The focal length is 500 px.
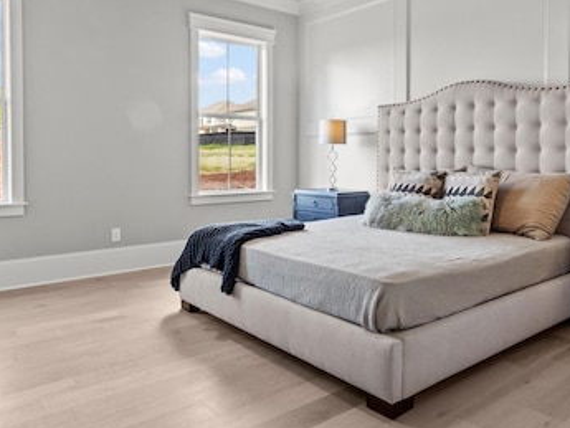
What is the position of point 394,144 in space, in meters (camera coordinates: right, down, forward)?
(1.01, -0.65, 4.55)

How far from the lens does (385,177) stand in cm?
462

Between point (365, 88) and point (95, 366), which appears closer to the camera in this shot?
point (95, 366)

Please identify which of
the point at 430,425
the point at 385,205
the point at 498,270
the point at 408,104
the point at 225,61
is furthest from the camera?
the point at 225,61

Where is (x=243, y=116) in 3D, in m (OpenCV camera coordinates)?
(-0.45, -1.09, 5.51)

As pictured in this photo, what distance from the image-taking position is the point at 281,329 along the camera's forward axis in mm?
2621

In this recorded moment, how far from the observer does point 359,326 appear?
2.23m

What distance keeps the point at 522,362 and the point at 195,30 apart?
406 centimetres

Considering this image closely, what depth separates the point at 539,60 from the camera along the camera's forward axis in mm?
3585

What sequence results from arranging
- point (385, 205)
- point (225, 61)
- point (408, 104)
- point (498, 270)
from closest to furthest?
point (498, 270)
point (385, 205)
point (408, 104)
point (225, 61)

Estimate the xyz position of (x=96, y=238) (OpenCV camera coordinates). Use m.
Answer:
(-1.65, 0.20, 4.59)

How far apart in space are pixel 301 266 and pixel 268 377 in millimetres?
550

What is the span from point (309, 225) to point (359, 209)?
1.28 metres

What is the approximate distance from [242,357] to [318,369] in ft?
1.38

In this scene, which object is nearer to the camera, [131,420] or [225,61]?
[131,420]

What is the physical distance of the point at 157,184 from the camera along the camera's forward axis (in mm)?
4886

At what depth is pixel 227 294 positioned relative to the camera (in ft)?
10.0

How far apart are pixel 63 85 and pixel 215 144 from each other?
5.26 feet

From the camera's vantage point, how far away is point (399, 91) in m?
4.65

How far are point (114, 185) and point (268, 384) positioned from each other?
282 centimetres

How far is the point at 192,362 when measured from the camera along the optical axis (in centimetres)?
274

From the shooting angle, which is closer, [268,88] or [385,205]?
[385,205]

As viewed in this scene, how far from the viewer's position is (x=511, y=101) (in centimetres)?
363
